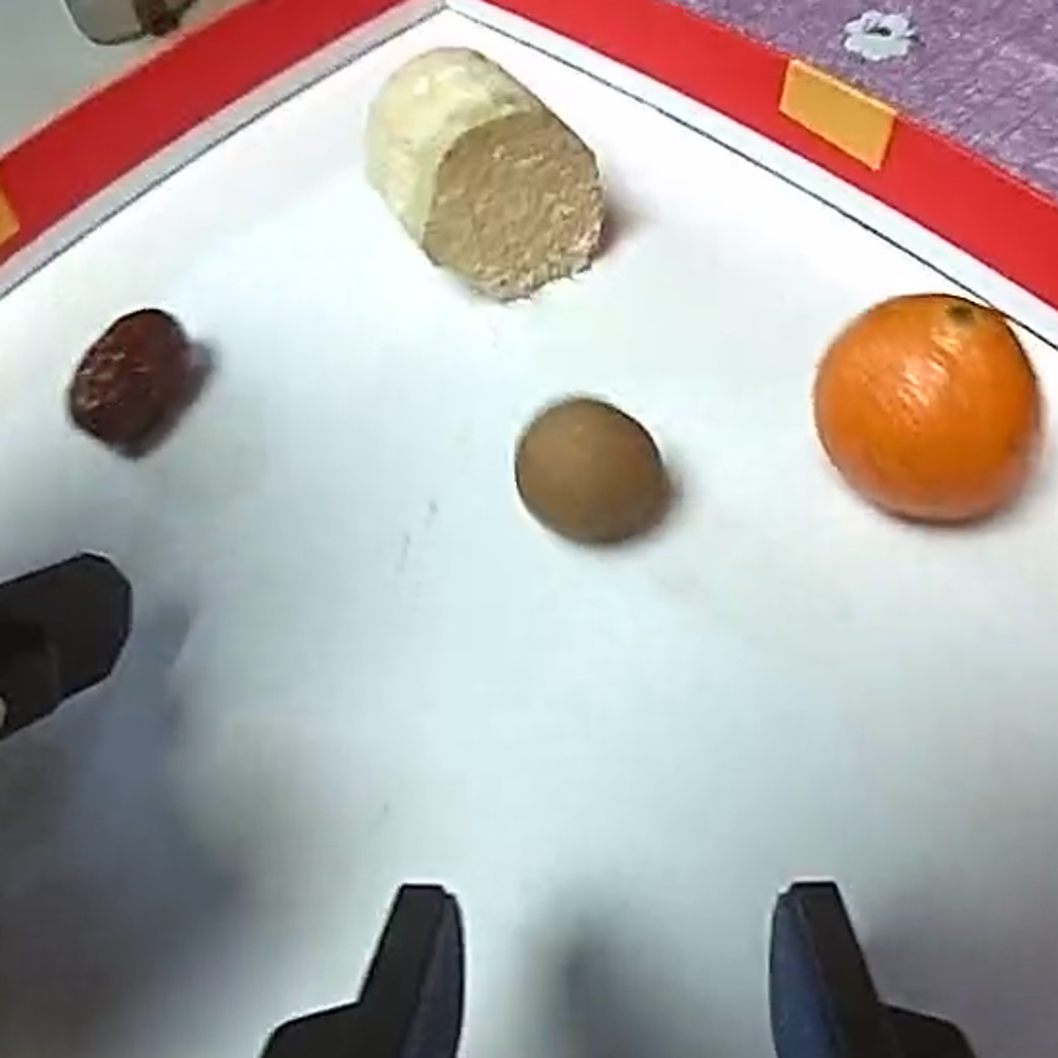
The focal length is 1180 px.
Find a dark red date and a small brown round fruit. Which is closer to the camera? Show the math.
Dark red date: at (129, 381), depth: about 19.3 cm
Small brown round fruit: at (590, 471), depth: about 17.1 cm
Depths: 17.1 < 19.3
Answer: small brown round fruit
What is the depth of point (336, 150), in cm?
24.0
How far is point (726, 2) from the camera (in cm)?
26.3
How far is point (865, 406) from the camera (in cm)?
16.5
